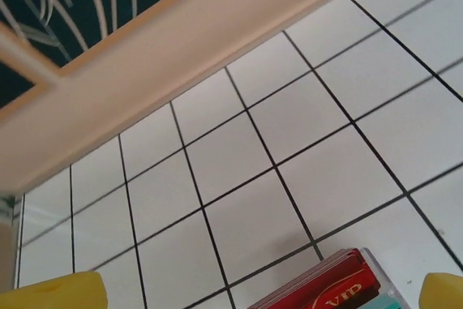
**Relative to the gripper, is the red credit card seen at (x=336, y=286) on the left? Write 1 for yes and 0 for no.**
0

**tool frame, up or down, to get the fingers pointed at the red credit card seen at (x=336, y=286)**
down

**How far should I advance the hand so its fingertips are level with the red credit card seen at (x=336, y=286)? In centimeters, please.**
10.1

